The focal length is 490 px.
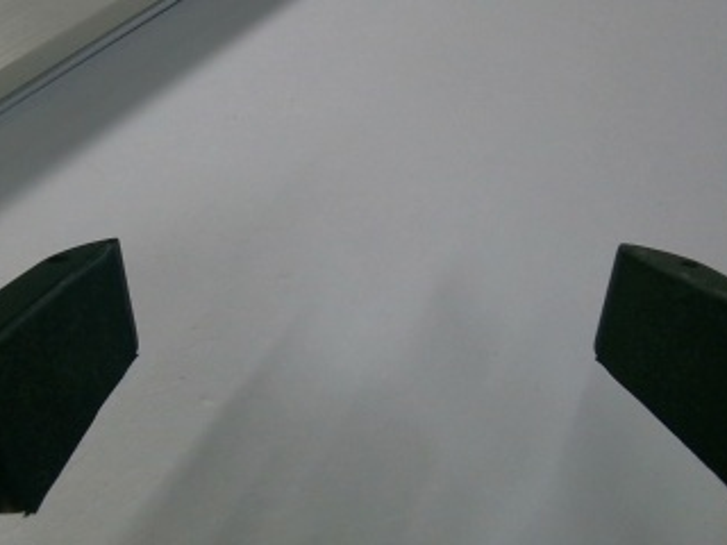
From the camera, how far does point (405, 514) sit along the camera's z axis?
11.8cm

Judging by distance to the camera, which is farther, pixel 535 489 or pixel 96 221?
pixel 96 221

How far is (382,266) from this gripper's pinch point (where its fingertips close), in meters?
0.04

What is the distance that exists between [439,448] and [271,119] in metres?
0.13

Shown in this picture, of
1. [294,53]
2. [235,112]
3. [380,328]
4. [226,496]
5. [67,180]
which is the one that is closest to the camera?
[226,496]

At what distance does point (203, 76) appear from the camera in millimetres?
201

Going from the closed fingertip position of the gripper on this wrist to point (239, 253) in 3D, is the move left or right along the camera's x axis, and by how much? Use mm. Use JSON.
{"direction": "left", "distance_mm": 42}

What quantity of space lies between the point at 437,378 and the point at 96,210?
0.12m

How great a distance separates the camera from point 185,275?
15.0 cm

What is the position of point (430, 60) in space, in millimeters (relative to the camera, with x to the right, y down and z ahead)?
(28, -91, 213)

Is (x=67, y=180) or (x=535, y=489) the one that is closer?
(x=535, y=489)

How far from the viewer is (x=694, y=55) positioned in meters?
0.23

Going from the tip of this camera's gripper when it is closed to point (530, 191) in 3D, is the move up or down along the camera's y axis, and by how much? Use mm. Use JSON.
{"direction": "up", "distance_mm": 30}

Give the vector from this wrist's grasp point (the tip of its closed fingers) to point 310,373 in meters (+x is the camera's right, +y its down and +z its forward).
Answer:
(-0.017, 0.026, 0.024)

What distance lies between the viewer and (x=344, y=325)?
0.14 m

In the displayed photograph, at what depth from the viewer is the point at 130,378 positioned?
0.13 m

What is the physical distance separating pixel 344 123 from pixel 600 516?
14.9 centimetres

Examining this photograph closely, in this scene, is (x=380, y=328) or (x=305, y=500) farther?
(x=380, y=328)

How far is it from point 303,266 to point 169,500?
0.243 feet

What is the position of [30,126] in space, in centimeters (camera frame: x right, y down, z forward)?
(-12.8, -5.7, 18.1)

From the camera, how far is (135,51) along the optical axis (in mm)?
208

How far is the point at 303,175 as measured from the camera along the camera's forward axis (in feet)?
0.57

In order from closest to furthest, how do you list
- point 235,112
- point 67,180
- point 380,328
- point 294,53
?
1. point 380,328
2. point 67,180
3. point 235,112
4. point 294,53

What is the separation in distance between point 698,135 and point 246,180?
0.17 meters

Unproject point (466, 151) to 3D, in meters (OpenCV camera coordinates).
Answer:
(0.038, -0.045, 0.186)

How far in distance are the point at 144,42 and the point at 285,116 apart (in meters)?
0.08

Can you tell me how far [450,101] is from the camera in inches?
7.87
